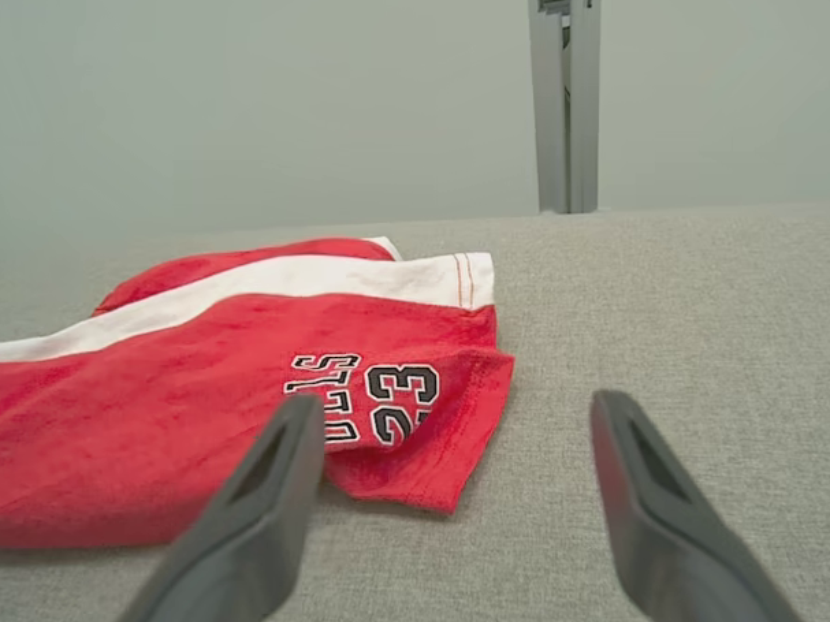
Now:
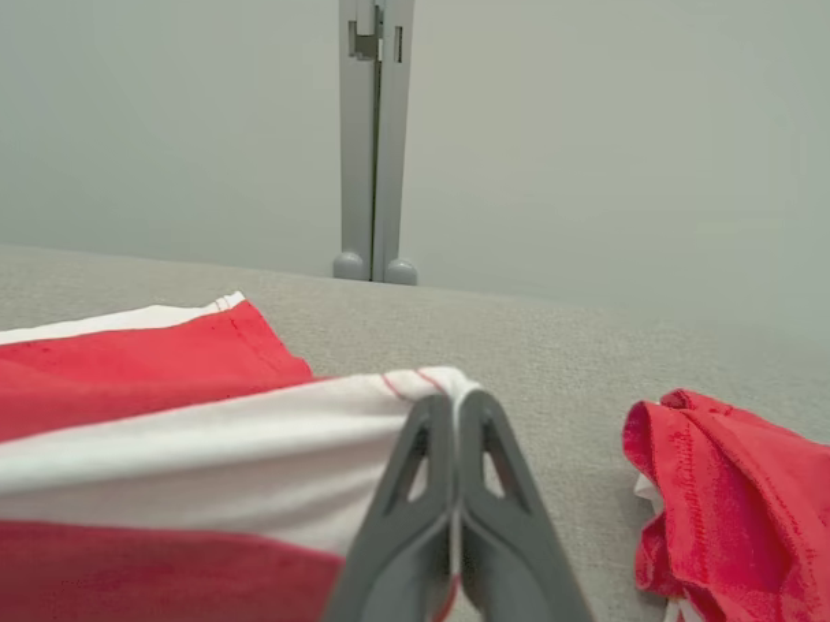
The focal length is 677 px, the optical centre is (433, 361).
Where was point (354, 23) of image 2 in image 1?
out of view
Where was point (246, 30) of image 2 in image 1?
[435, 7]
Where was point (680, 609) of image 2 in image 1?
out of view
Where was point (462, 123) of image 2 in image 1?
[657, 60]
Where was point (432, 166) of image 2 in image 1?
[628, 109]
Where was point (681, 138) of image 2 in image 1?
out of view
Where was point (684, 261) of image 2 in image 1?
out of view
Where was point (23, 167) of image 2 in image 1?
[236, 176]
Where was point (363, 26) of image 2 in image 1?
out of view
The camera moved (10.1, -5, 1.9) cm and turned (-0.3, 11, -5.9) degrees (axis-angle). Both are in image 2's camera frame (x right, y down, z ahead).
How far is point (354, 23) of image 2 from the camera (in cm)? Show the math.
Match in image 1: out of view, so can't triangulate
Depth: about 70.9 cm
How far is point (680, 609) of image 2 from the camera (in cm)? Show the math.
Match in image 1: out of view, so can't triangulate
Depth: about 26.4 cm
